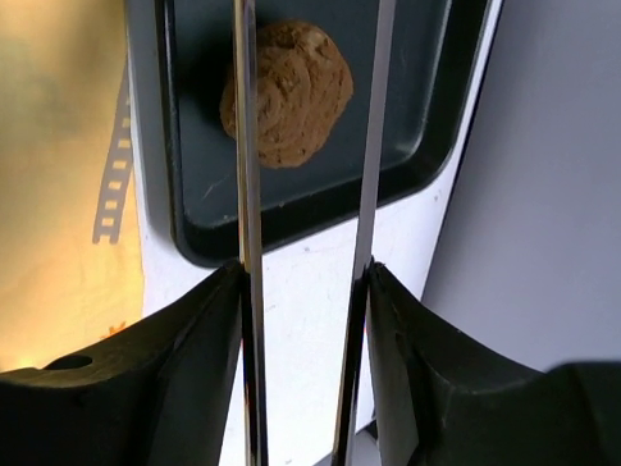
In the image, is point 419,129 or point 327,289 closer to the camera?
point 419,129

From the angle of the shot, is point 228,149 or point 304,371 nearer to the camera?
point 228,149

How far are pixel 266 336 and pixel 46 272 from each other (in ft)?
0.61

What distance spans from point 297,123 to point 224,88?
57 millimetres

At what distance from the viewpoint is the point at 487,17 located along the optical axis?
33.9 centimetres

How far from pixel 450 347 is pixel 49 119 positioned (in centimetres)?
19.5

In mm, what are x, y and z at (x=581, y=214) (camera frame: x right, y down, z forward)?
(230, -16, 416)

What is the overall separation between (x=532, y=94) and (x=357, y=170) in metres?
0.19

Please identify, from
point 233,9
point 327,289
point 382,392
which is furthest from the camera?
point 327,289

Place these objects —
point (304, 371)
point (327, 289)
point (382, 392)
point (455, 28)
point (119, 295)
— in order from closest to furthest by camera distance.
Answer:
point (382, 392) < point (119, 295) < point (455, 28) < point (327, 289) < point (304, 371)

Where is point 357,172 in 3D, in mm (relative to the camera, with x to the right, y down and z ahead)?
(35, -45, 365)

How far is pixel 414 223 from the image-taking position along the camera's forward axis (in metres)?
0.46

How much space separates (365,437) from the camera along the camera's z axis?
68.6 cm

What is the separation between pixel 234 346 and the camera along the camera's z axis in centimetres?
13.2

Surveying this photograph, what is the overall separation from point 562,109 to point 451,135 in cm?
10.9

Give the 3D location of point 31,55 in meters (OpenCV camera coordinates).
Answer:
(-0.109, -0.069, 0.195)

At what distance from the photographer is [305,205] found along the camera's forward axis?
0.34 meters

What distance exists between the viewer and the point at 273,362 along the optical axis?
419mm

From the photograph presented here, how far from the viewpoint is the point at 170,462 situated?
80 mm

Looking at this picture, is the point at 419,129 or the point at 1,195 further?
the point at 419,129

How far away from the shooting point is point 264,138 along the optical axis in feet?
0.71

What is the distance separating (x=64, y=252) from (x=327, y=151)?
170 millimetres

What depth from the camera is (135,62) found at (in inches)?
8.73
